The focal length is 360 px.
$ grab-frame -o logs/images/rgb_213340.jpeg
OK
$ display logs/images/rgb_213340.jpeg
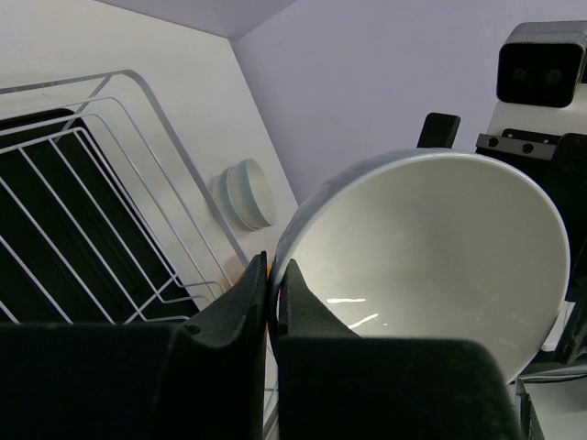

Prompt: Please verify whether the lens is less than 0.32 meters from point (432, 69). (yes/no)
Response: no

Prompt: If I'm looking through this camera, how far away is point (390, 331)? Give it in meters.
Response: 0.182

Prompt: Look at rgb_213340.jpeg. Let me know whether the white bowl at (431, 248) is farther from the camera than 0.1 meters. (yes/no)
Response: yes

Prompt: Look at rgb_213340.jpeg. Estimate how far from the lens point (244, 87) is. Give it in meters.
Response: 0.857

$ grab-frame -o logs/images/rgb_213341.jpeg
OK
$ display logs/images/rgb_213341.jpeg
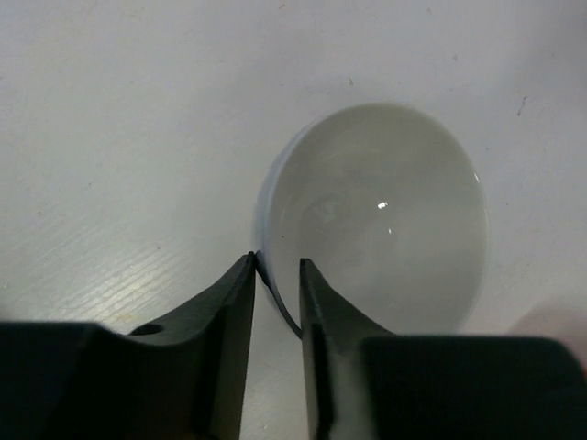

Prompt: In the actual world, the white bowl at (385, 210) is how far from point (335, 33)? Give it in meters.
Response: 0.134

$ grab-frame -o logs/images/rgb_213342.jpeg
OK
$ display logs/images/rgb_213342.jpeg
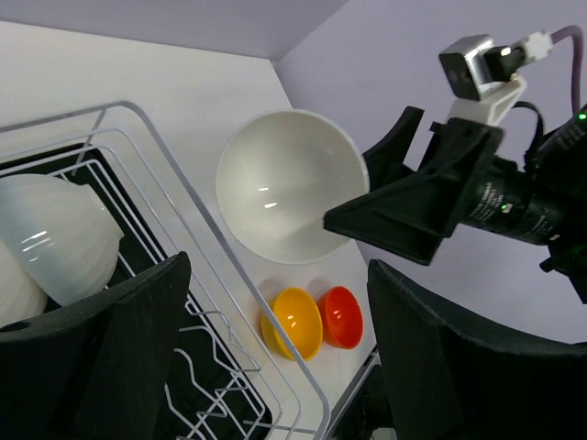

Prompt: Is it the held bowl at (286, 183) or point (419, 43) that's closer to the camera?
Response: held bowl at (286, 183)

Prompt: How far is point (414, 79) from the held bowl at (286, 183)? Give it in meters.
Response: 0.579

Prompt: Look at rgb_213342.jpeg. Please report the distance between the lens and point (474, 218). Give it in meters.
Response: 0.287

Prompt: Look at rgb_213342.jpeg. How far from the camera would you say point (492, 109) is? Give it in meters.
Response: 0.260

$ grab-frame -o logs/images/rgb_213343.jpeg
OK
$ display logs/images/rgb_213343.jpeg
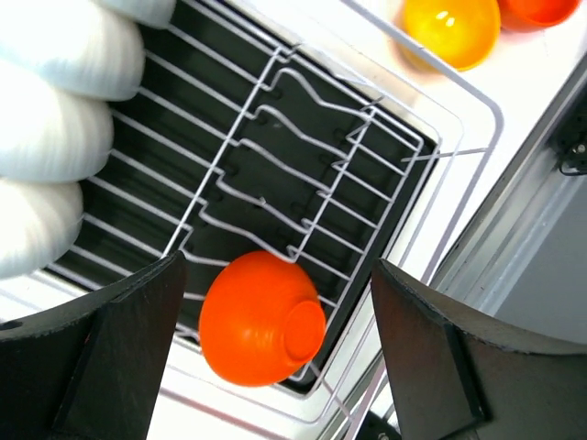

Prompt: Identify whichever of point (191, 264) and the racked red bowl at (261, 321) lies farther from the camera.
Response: point (191, 264)

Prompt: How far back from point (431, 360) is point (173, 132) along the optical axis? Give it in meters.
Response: 0.261

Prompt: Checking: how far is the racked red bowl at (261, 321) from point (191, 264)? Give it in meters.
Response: 0.131

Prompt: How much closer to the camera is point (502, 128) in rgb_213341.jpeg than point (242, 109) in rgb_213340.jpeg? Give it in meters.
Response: 0.548

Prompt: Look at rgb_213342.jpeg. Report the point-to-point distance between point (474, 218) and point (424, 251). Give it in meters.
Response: 0.065

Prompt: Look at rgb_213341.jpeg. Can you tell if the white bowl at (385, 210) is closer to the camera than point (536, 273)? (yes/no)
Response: yes

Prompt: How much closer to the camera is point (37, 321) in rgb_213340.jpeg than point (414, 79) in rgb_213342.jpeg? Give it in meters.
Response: 0.452

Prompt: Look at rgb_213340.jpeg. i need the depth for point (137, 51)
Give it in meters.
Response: 0.569

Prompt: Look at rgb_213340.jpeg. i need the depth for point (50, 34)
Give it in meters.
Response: 0.443

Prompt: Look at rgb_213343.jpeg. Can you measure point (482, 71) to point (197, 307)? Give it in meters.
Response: 0.439

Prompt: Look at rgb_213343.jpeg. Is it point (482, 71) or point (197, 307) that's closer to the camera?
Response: point (197, 307)

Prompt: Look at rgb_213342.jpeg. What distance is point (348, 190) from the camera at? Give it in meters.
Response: 0.281

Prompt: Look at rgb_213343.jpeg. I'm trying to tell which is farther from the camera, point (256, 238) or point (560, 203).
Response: point (560, 203)

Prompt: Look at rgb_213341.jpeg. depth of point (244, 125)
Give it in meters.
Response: 0.237

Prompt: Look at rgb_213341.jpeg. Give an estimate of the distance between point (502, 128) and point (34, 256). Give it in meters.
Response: 0.329

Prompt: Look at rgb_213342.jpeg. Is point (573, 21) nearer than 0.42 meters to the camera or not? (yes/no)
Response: no

